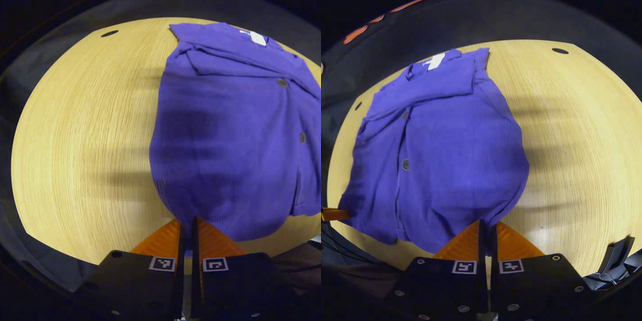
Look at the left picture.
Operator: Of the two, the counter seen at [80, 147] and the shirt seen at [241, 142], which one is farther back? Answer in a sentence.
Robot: Checking the counter seen at [80, 147] against the shirt seen at [241, 142], the farther from the camera turns out to be the counter.
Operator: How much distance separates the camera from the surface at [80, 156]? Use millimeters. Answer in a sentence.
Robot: The surface at [80, 156] has a depth from the camera of 194 mm.
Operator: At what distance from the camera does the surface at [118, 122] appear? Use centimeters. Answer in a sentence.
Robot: Seen from the camera, the surface at [118, 122] lies at a depth of 19.3 cm.
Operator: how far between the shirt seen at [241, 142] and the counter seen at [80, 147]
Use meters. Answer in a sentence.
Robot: Measured point to point, the shirt seen at [241, 142] and the counter seen at [80, 147] are 0.227 m apart.
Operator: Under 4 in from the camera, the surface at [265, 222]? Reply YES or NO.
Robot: NO
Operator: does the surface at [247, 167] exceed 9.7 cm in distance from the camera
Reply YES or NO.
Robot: YES
